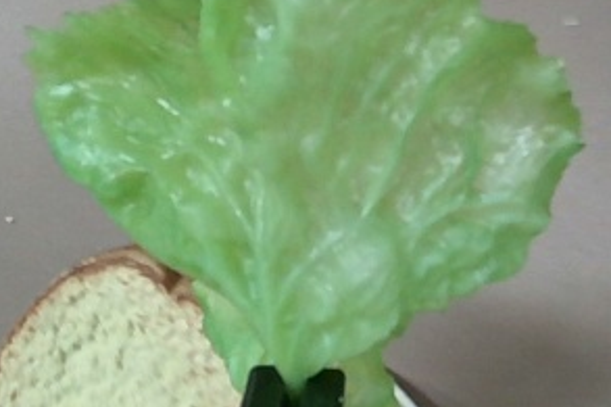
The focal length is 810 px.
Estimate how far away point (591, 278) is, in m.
0.30
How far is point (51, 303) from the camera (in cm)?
29.8
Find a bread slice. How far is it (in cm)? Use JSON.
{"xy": [109, 378], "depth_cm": 27.8}
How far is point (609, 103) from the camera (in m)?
0.31
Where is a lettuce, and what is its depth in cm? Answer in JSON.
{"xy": [336, 145], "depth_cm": 14.9}
